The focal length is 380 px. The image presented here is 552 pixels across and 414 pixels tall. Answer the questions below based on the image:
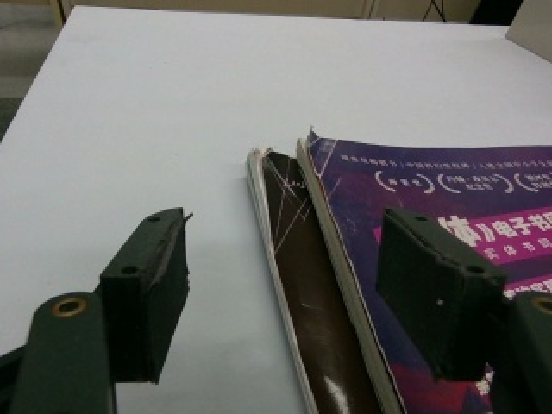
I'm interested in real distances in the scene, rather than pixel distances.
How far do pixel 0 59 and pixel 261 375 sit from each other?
2026mm

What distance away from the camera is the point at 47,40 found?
1.781 metres

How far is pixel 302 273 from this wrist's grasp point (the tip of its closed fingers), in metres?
0.033

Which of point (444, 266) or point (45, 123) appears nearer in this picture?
point (444, 266)

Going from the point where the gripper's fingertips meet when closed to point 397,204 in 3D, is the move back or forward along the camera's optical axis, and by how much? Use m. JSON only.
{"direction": "forward", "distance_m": 0.055}

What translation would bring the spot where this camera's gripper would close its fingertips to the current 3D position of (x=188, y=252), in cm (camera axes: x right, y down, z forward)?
(-3.8, 1.1, 3.8)

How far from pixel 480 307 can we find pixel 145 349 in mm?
62

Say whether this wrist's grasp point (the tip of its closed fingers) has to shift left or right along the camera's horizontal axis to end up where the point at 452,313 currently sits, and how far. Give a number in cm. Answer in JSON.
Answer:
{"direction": "right", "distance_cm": 3.0}

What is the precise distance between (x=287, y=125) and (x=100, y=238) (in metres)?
0.130

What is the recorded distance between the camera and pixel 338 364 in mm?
119

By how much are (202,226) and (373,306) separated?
3.08 inches

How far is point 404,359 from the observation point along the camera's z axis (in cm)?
11.5

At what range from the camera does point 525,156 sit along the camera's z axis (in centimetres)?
21.7

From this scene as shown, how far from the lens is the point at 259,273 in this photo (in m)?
0.149

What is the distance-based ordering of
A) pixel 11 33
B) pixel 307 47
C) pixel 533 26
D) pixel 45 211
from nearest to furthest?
pixel 45 211 < pixel 307 47 < pixel 533 26 < pixel 11 33

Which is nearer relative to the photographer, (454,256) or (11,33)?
(454,256)

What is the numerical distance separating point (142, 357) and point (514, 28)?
476mm

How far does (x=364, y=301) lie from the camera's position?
12.6cm

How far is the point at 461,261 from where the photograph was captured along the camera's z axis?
7.3 cm

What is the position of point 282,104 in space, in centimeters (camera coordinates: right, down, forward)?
(0.4, -6.8, 25.0)

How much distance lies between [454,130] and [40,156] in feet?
0.817

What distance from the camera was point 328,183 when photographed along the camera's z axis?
164 mm

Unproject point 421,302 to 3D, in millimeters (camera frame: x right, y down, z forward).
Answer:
(31, 21, 82)

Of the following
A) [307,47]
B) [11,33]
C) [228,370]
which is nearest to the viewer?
[228,370]

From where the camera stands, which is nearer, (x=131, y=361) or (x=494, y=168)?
(x=131, y=361)

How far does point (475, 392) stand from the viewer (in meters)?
0.104

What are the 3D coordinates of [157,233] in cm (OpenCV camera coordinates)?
(-2.6, 0.6, 8.1)
